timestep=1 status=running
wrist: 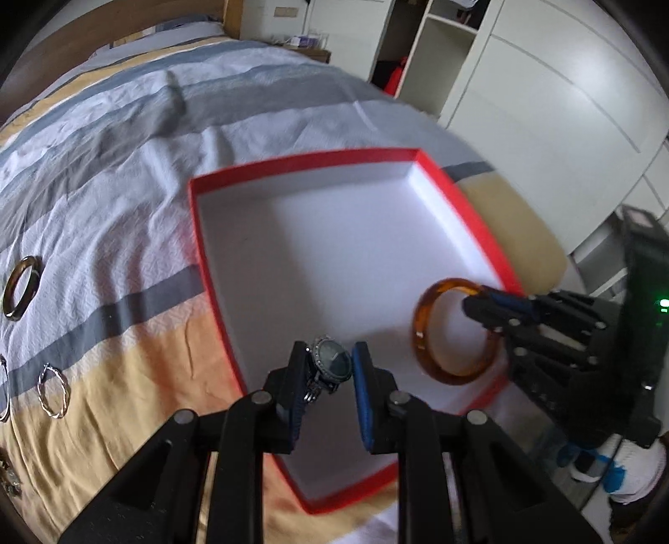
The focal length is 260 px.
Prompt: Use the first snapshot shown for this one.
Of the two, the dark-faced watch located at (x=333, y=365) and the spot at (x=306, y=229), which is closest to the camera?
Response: Going with the dark-faced watch located at (x=333, y=365).

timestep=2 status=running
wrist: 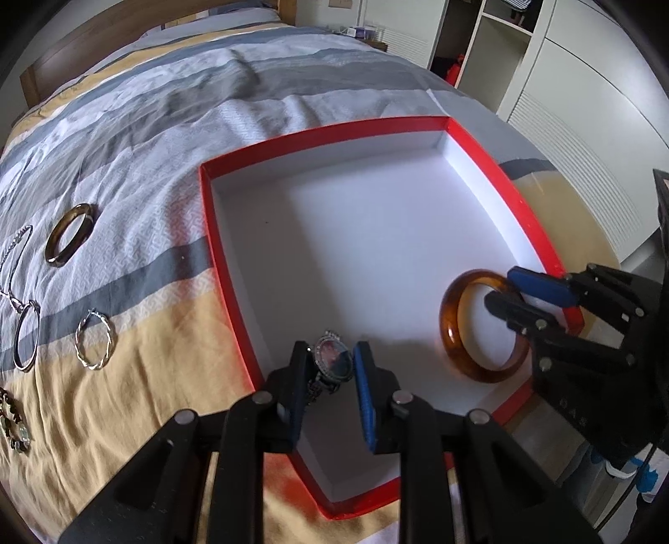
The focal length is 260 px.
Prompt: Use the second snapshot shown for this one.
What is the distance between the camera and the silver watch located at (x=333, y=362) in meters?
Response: 0.107 m.

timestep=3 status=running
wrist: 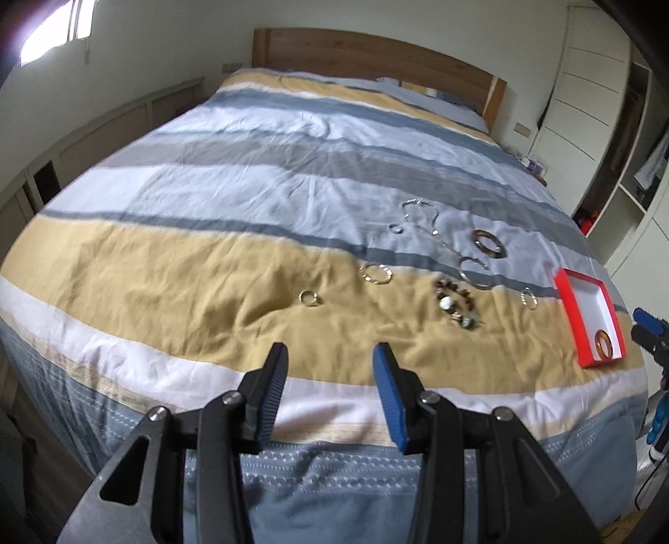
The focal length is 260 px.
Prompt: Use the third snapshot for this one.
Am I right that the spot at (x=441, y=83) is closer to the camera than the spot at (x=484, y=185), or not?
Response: no

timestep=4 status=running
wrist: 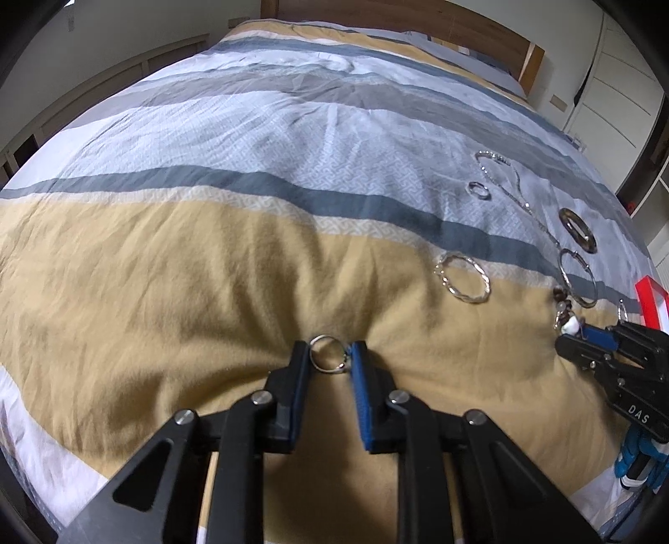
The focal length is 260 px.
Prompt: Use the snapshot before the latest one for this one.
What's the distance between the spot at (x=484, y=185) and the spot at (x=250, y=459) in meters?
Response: About 0.781 m.

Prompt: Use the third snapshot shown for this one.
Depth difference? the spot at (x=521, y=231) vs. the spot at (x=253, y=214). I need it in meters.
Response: Depth difference is 0.113 m.

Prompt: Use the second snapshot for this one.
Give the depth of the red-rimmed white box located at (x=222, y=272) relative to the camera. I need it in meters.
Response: Maybe 0.113 m.

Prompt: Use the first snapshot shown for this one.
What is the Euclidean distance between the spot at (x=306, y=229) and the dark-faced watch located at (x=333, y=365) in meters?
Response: 0.113 m or so.

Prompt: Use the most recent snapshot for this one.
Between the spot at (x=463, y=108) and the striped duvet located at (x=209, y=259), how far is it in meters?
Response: About 0.519 m.

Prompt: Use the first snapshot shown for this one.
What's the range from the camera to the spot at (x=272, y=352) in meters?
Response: Roughly 0.147 m.

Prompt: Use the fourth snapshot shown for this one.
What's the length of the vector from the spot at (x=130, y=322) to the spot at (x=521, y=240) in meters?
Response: They're about 0.266 m apart.

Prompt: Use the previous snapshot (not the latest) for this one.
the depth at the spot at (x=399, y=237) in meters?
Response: Roughly 0.370 m.

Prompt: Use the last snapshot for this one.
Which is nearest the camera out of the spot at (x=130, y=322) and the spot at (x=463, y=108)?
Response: The spot at (x=130, y=322) is nearer.

